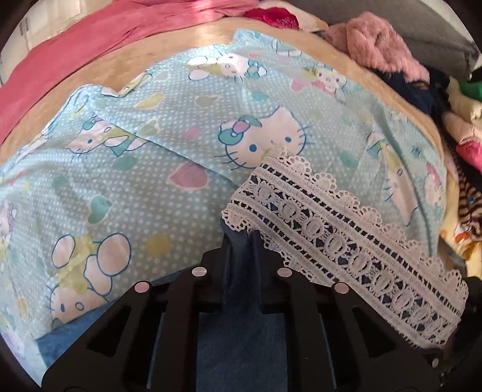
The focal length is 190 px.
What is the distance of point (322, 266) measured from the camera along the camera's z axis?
0.094m

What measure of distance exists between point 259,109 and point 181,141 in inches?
3.53

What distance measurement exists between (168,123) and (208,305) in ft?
0.553

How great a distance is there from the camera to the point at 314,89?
234mm

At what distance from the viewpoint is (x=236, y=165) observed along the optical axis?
149 millimetres

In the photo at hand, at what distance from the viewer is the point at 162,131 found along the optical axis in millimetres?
165

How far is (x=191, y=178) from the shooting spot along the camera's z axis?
14.3cm

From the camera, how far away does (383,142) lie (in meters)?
0.187

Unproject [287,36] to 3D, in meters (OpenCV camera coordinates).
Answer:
(0.148, -0.494, 0.424)

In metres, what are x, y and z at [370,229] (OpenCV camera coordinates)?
(0.076, 0.022, 0.087)

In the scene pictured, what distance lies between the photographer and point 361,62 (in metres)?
0.403

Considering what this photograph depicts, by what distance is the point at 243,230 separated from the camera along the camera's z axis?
110 millimetres

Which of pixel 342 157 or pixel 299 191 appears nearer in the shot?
pixel 299 191

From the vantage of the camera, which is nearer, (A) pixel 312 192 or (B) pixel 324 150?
(A) pixel 312 192

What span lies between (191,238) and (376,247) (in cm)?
11.7

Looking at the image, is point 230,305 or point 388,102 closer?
point 230,305

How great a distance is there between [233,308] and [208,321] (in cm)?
1.7
